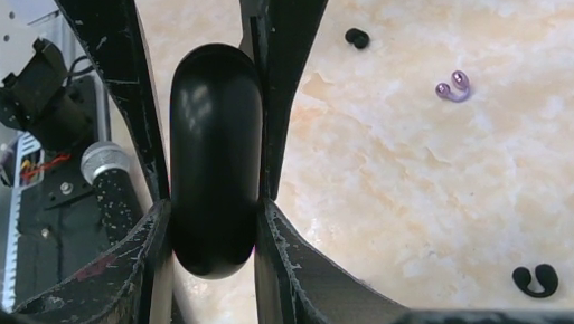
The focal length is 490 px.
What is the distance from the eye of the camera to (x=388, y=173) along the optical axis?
0.442 metres

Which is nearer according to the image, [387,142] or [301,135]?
[387,142]

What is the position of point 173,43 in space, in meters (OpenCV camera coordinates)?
(-0.152, -0.159, 0.629)

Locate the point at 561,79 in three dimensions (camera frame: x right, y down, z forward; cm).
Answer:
(23.9, -7.3, 45.1)

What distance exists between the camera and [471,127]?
446 millimetres

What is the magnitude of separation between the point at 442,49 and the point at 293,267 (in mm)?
459

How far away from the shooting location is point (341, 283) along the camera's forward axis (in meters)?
0.087

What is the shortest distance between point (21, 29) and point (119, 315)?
45.4 cm

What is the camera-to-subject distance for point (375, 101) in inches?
19.28

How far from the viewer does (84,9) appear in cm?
10.6

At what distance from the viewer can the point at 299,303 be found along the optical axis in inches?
2.97

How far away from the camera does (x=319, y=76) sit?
20.74 inches

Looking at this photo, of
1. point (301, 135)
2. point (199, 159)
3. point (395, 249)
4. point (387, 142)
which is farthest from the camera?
point (301, 135)

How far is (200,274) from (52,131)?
467mm

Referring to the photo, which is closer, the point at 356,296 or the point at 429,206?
the point at 356,296

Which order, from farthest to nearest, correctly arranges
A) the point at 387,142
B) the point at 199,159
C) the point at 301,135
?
the point at 301,135, the point at 387,142, the point at 199,159

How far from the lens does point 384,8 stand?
558 mm

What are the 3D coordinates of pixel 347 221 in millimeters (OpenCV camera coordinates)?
(50, 51, 427)

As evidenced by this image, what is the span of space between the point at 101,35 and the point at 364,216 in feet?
1.120

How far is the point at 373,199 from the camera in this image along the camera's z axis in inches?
17.04

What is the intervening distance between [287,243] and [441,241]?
1.046 feet

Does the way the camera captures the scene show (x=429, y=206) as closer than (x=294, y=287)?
No

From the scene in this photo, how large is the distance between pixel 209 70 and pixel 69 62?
0.625m
